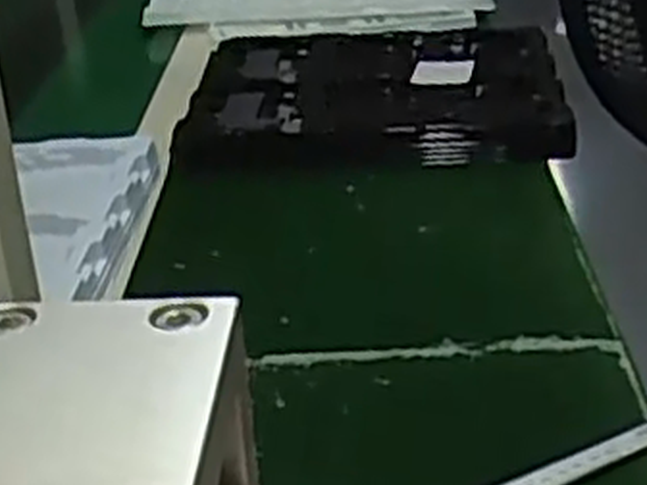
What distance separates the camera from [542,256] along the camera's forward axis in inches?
29.74

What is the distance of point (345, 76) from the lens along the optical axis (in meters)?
1.030

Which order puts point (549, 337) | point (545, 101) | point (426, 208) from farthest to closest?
point (545, 101) → point (426, 208) → point (549, 337)

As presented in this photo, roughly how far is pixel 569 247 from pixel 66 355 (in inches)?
23.91

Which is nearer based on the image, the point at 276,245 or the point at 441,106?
the point at 276,245

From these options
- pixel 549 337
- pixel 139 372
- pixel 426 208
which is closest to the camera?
pixel 139 372

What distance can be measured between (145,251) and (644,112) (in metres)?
0.339

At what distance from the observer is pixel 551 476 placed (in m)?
0.531

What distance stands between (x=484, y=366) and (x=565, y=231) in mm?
178

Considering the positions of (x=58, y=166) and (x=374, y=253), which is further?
(x=58, y=166)

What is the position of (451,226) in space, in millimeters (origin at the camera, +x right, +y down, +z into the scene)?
(90, -12, 806)

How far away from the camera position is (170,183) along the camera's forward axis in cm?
88.7

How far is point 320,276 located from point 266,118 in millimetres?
242

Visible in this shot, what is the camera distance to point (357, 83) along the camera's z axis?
1.006 metres

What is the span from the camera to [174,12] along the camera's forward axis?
1283 mm

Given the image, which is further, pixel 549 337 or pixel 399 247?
pixel 399 247

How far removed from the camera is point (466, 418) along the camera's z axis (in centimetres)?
60.3

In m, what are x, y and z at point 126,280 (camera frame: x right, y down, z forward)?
(-0.126, 0.024, 0.737)

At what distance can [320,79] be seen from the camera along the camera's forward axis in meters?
1.019

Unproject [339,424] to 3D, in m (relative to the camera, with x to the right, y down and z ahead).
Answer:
(0.009, 0.096, 0.605)

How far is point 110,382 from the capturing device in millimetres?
181

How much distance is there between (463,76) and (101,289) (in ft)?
1.422

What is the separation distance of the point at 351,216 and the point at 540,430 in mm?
275
